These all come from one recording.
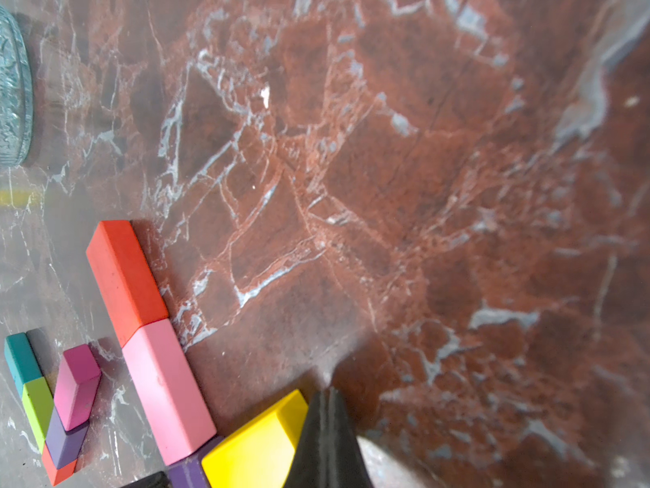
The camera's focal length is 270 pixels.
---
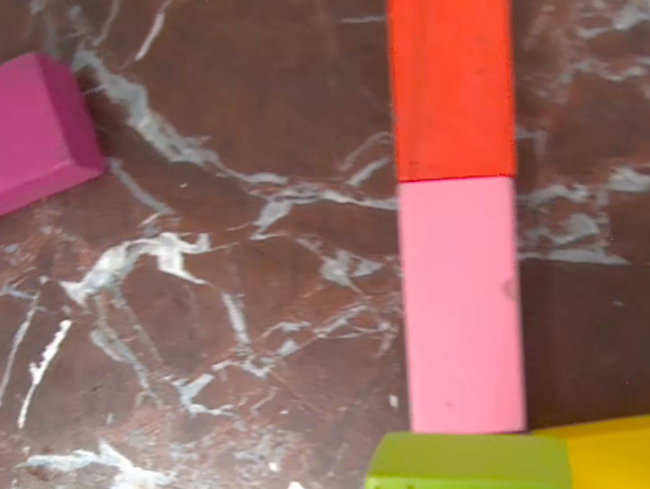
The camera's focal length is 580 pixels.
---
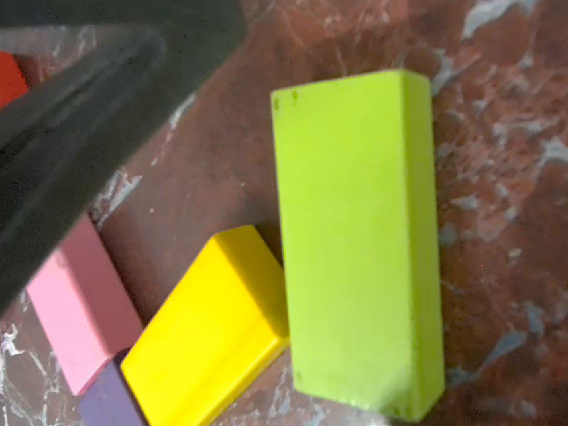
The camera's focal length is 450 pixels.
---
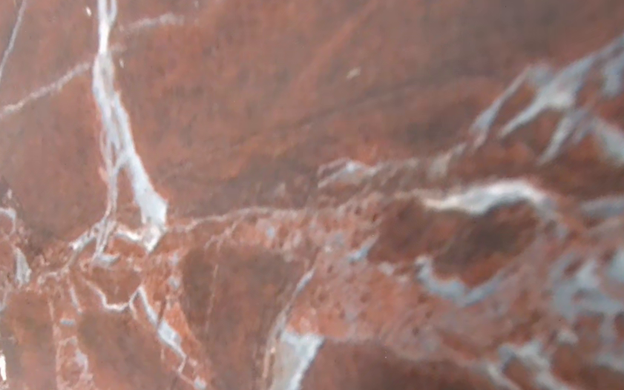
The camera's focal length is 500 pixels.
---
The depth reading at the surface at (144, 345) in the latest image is 10.4 cm.
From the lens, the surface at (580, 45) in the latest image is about 7.3 cm away.
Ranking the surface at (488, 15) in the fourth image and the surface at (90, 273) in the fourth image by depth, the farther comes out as the surface at (90, 273) in the fourth image.
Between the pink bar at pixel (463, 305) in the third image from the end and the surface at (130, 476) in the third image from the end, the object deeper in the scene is the surface at (130, 476) in the third image from the end.
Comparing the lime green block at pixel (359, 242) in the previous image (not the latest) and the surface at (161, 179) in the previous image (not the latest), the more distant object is the surface at (161, 179) in the previous image (not the latest).
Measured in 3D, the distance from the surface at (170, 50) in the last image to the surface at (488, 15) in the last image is 5.9 cm.
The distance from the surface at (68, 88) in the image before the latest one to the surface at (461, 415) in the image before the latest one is 9.8 cm.
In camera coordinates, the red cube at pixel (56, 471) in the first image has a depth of 24.0 cm.
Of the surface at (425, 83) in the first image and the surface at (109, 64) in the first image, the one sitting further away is the surface at (109, 64) in the first image.
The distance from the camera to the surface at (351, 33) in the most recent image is 8.7 cm.
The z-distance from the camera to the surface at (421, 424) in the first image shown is 8.2 cm.
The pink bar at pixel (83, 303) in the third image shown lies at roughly 15.3 cm from the camera.
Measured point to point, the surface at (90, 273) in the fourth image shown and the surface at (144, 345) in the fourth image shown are 2.2 cm apart.
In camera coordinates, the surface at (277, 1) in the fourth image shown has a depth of 9.4 cm.
